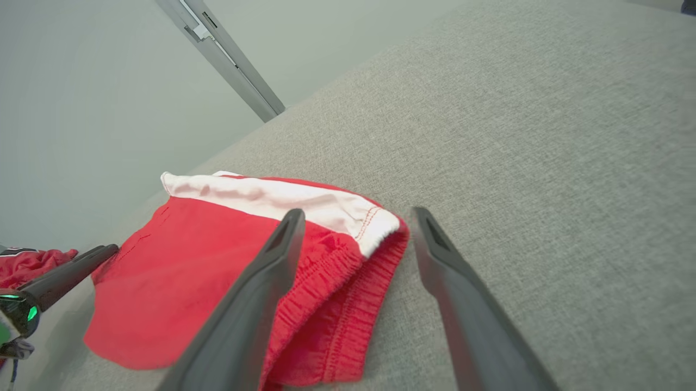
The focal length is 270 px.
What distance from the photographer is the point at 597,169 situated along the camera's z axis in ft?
0.409

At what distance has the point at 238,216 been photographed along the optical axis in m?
0.220

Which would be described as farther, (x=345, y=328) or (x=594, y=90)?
(x=594, y=90)

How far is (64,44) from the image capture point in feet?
1.611

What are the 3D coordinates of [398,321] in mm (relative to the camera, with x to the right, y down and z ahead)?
(24, 60, 126)

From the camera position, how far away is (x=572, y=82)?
0.533 feet

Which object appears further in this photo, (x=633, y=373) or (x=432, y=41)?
(x=432, y=41)

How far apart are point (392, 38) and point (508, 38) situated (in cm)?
46.8

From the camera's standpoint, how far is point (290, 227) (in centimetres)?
9.3

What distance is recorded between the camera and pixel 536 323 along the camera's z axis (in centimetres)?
10.3

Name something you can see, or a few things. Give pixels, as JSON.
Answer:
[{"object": "garment", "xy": [217, 271]}]

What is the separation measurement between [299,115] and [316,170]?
0.415 ft

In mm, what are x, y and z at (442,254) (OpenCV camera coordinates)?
(29, 18, 80)

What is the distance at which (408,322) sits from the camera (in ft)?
0.407

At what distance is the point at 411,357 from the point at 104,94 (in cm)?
77.8

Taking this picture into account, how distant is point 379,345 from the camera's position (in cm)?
12.5

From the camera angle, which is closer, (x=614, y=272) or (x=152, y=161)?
(x=614, y=272)

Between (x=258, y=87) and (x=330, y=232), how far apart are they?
594mm
